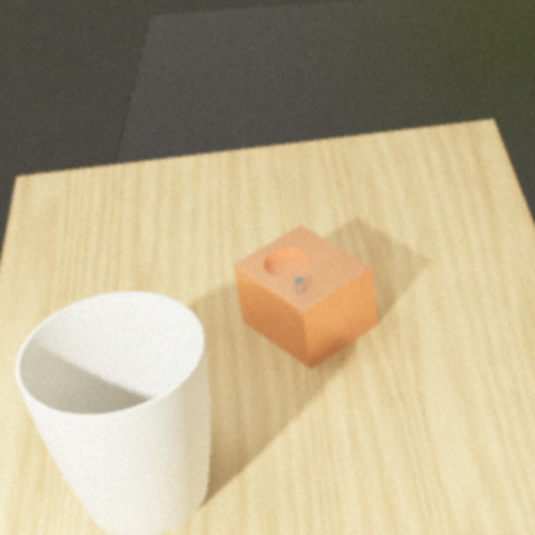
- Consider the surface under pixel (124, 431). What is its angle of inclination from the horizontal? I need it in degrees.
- about 87 deg
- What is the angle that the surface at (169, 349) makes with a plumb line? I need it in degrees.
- about 6 deg
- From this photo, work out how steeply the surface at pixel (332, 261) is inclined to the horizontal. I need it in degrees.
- about 0 deg
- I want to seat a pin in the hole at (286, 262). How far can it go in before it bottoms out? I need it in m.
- about 0.006 m
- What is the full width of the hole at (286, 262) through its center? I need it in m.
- about 0.029 m
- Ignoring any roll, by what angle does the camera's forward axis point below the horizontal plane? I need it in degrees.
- about 37 deg
